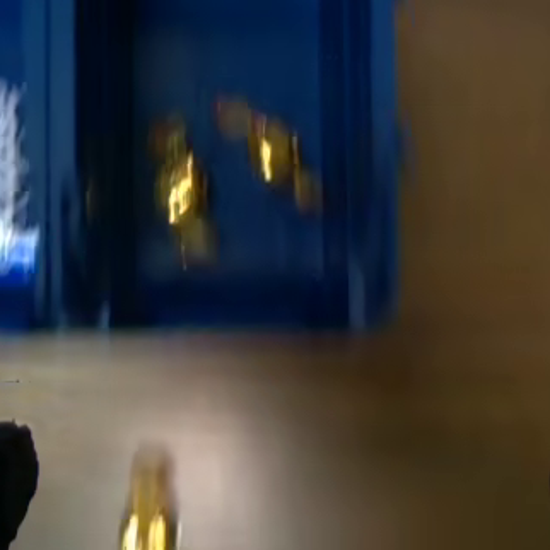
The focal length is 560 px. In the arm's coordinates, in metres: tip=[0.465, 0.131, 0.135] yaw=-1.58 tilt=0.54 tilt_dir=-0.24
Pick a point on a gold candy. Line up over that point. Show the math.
Gold candy: at (246, 125)
Where the gripper would land: (257, 336)
Error right in the image ~ -0.008 m
Error up in the image ~ 0.090 m
Image right, in the arm's axes = (cos(yaw), sin(yaw)) = (cos(-1.58), sin(-1.58)) = (-0.009, -1.000)
Image up, in the arm's axes = (-sin(yaw), cos(yaw)) = (1.000, -0.009)
Move = error right * image right + error up * image up = -0.008 * (-0.009, -1.000) + 0.090 * (1.000, -0.009) = (0.090, 0.007) m
Target = tip + move = (0.465, 0.131) + (0.090, 0.007) = (0.555, 0.138) m
Length of the move = sqrt(0.090**2 + 0.007**2) = 0.090 m
Lined up before the move (within 0.02 m)? 0.090 >= 0.02, so no
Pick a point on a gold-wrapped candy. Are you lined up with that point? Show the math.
Gold-wrapped candy: at (149, 523)
Where the gripper would land: (257, 336)
Error right in the image ~ -0.044 m
Error up in the image ~ -0.078 m
Image right, in the arm's axes = (cos(yaw), sin(yaw)) = (cos(-1.58), sin(-1.58)) = (-0.009, -1.000)
Image up, in the arm's axes = (-sin(yaw), cos(yaw)) = (1.000, -0.009)
Move = error right * image right + error up * image up = -0.044 * (-0.009, -1.000) + (-0.078) * (1.000, -0.009) = (-0.078, 0.045) m
Target = tip + move = (0.465, 0.131) + (-0.078, 0.045) = (0.387, 0.176) m
Length of the move = sqrt((-0.078)**2 + 0.045**2) = 0.090 m
Lined up (within 0.02 m)? 0.090 >= 0.02, so no
